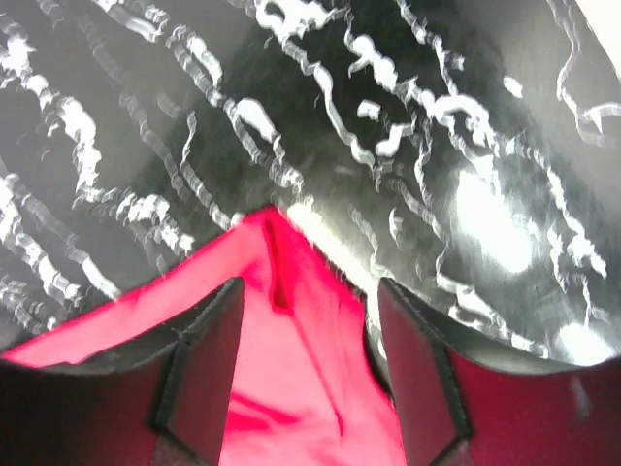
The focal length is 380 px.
- more remote of the point at x=351, y=105 and the point at x=477, y=359: the point at x=351, y=105
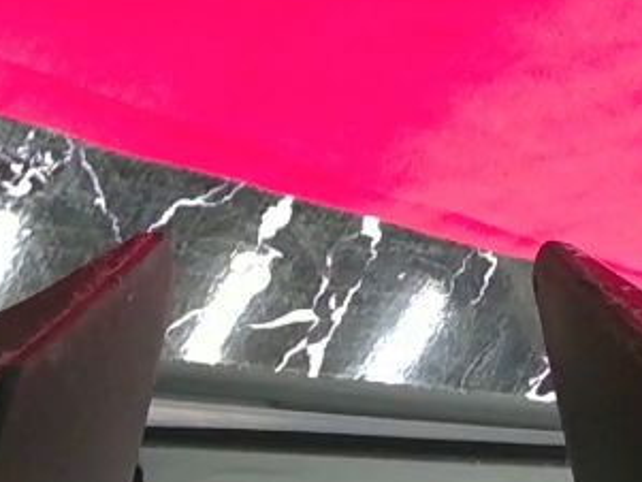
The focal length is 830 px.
- more remote of the point at x=367, y=111 and the point at x=143, y=308: the point at x=367, y=111
